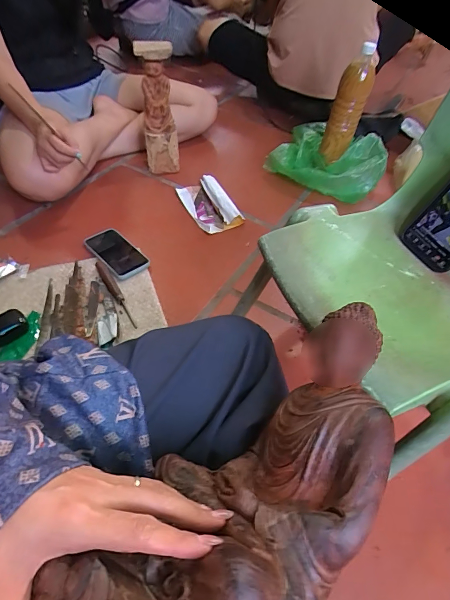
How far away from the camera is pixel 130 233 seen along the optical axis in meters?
0.836

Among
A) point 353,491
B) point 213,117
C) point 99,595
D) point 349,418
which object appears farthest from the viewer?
point 213,117

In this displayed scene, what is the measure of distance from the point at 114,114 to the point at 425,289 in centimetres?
91.1

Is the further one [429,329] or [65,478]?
[429,329]

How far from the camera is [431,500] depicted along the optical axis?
0.505m

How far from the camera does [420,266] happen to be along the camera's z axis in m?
0.472

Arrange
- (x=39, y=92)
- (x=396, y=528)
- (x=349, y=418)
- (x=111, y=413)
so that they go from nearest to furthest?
(x=349, y=418)
(x=111, y=413)
(x=396, y=528)
(x=39, y=92)

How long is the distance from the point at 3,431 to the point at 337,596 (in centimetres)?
45.1

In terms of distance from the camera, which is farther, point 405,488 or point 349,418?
point 405,488

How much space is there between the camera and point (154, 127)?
2.977 feet

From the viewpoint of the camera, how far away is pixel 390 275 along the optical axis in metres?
0.447

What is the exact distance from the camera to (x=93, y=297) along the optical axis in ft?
2.269

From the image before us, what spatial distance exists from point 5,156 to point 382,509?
0.959m

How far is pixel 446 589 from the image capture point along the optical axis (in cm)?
44.7

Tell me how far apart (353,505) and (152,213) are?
0.781 meters

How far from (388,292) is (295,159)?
2.258ft

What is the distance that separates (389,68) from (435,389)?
148.5 cm

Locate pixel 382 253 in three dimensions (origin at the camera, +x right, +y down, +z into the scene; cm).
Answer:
(21.3, -6.3, 47.7)

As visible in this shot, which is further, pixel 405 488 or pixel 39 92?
pixel 39 92

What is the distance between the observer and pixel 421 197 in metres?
0.493

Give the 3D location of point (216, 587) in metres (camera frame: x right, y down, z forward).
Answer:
(-0.004, 0.148, 0.182)

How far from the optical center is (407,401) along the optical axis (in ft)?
1.065

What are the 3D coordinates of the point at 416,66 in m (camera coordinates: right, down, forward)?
(0.813, -0.993, 1.505)
